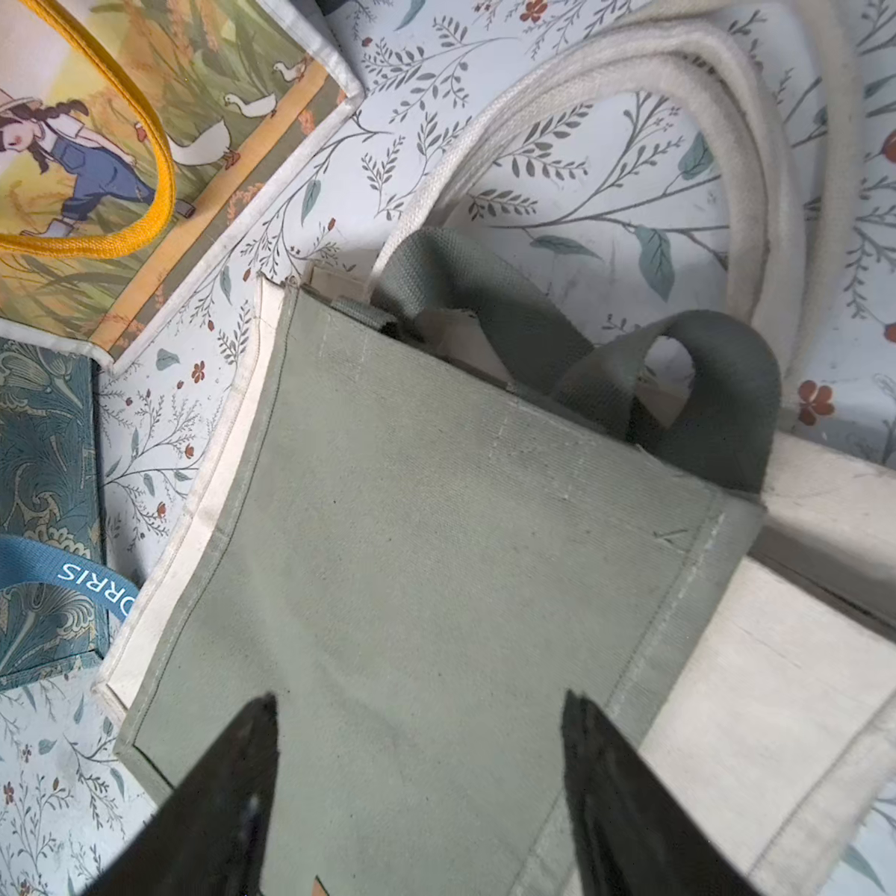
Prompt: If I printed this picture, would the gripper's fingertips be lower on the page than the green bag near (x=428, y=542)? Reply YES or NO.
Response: YES

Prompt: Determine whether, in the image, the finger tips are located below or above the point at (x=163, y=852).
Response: above

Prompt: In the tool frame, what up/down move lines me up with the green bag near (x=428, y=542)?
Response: 5.2 centimeters down

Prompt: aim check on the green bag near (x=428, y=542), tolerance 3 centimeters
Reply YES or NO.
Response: NO

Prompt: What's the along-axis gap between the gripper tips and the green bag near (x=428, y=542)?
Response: 12.1 centimeters

